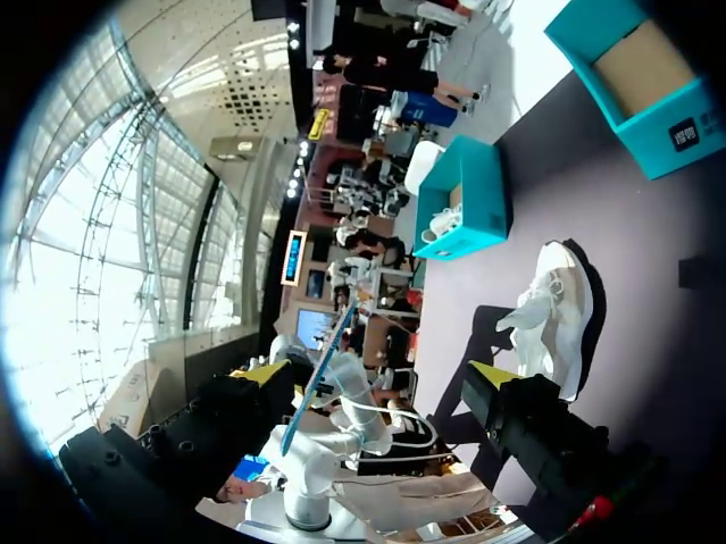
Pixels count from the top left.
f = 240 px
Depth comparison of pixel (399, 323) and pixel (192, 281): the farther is pixel (192, 281).
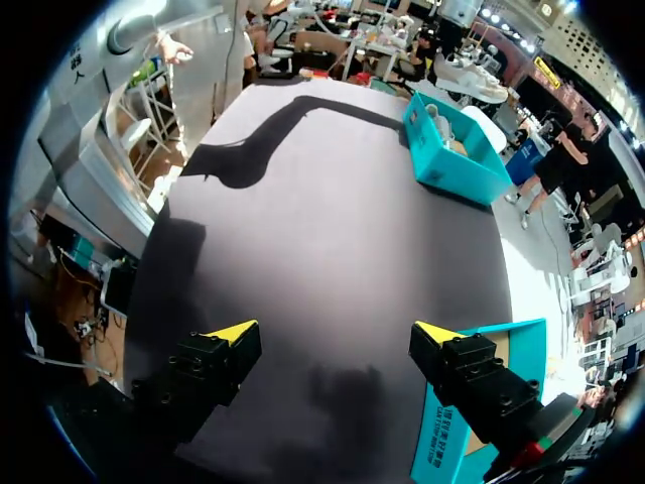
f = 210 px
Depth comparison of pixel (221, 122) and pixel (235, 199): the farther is pixel (221, 122).
